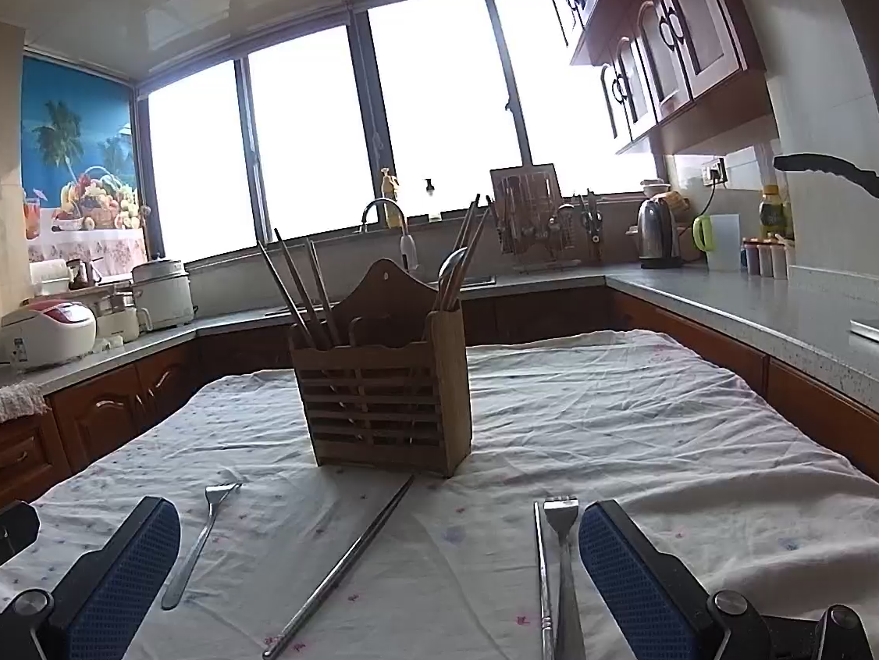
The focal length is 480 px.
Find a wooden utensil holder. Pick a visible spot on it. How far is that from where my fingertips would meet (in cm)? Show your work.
Where the fingertips would meet: at (379, 493), depth ~ 12.9 cm
Wooden utensil holder: at (376, 404), depth ~ 41.9 cm
Forward = object depth - fingertip depth = 41.9 - 12.9 = 29.0 cm
Right of the fingertips ~ 0.0 cm
Down from the fingertips ~ 0.2 cm
Distance = sqrt(forward**2 + right**2 + down**2) = sqrt(29.0**2 + 0.0**2 + 0.2**2) = 29.0 cm
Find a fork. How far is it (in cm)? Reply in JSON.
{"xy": [563, 507], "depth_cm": 28.9}
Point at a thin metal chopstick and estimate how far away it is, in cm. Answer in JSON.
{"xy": [359, 546], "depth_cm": 31.2}
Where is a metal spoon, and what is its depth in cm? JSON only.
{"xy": [216, 493], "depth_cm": 40.0}
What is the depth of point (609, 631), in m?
0.19
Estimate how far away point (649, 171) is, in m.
1.83
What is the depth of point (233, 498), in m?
0.41
